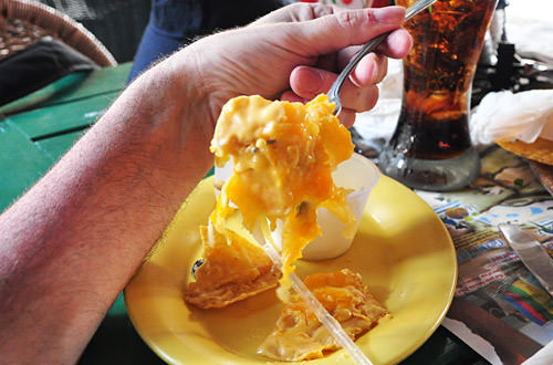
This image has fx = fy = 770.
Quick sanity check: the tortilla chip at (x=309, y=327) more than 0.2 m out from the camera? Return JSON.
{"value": true}
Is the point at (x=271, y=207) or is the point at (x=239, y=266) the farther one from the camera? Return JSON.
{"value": "point at (x=239, y=266)"}
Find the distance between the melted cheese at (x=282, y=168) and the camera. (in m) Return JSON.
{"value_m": 0.428}
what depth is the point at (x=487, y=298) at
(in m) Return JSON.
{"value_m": 0.483}
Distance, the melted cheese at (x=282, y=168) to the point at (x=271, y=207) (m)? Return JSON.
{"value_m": 0.024}
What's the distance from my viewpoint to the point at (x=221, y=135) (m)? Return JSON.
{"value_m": 0.431}
